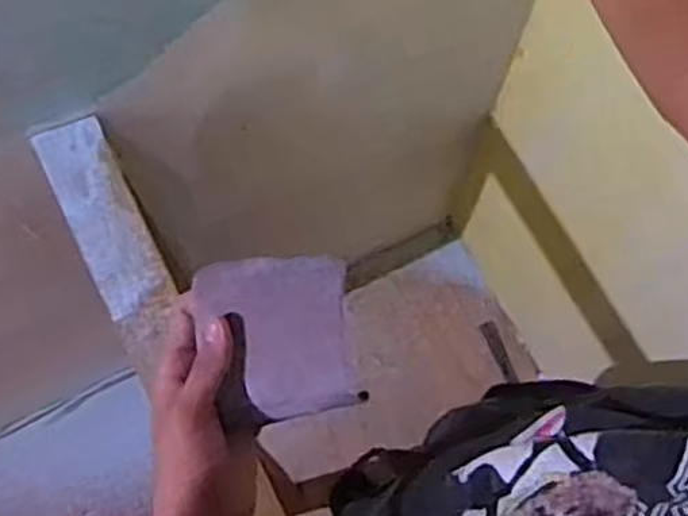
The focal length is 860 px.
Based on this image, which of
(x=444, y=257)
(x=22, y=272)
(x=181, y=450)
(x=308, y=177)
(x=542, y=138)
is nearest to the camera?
(x=181, y=450)

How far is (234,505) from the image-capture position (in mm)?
508

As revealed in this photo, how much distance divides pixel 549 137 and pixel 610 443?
85.4cm

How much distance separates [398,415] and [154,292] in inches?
37.80

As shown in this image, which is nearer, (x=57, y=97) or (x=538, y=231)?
(x=57, y=97)

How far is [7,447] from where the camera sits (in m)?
1.629

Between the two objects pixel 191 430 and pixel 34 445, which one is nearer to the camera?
pixel 191 430

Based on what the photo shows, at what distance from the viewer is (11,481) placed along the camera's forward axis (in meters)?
1.619

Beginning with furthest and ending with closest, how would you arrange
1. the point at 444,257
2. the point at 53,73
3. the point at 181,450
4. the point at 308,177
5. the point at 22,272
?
the point at 444,257
the point at 22,272
the point at 308,177
the point at 53,73
the point at 181,450

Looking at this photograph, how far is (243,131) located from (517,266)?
102.6 cm

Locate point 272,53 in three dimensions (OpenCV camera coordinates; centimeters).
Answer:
(-7.7, -22.1, 93.0)

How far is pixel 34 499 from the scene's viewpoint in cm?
161.9

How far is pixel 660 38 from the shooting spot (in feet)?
1.125

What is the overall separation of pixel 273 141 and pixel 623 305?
567 millimetres

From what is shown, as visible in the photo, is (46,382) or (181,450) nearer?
(181,450)

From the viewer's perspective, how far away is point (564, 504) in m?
0.410

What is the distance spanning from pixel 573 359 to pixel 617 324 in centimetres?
55.3

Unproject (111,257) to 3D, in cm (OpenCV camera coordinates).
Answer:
(-21.0, -0.1, 79.0)

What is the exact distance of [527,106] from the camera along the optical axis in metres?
1.236

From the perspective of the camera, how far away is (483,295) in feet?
5.677

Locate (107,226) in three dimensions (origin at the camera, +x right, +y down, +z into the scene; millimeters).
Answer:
(-216, -29, 797)

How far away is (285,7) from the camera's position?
918mm

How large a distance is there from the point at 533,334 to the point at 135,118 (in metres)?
1.123
